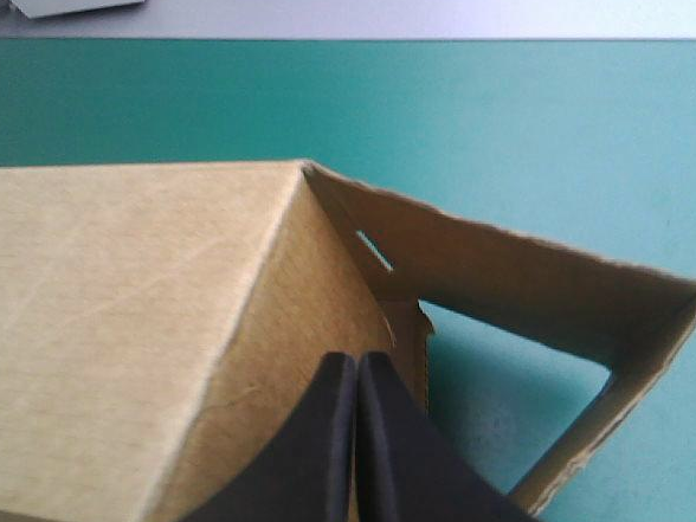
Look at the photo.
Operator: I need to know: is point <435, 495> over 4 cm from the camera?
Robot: yes
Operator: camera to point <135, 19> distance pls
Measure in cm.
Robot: 52.3 cm
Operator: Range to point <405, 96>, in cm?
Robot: 42.1 cm
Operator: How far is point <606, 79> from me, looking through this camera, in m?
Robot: 0.386 m
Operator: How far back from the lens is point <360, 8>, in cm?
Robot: 46.3 cm
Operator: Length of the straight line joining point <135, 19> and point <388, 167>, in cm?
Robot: 29.2 cm
